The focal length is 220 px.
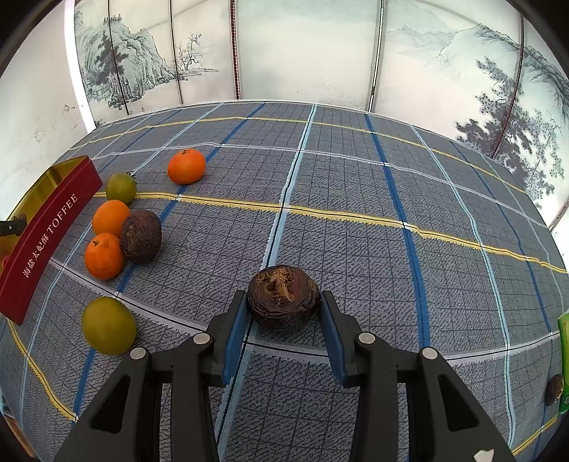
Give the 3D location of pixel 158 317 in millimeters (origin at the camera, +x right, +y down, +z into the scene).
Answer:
(-79, 49, 118)

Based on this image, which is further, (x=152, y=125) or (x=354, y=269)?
(x=152, y=125)

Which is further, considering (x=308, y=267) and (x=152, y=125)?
(x=152, y=125)

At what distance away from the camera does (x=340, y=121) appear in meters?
0.322

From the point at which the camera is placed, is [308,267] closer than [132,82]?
Yes

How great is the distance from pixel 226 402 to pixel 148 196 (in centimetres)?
20.2

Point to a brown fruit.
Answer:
(141, 236)

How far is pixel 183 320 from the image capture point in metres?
0.118

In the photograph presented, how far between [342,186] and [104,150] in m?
0.462

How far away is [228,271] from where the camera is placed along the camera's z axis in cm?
14.1

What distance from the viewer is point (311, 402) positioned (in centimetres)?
9.0

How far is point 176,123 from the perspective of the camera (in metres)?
0.343

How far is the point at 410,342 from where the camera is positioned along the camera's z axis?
0.106m

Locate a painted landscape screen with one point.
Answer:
(292, 50)

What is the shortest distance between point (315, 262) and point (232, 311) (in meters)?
0.070

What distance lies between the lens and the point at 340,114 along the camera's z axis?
1.145 feet

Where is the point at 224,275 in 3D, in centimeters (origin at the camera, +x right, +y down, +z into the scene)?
(-3.8, 2.3, 13.9)

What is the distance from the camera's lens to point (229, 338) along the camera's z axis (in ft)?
0.256

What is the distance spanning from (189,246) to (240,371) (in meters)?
0.097
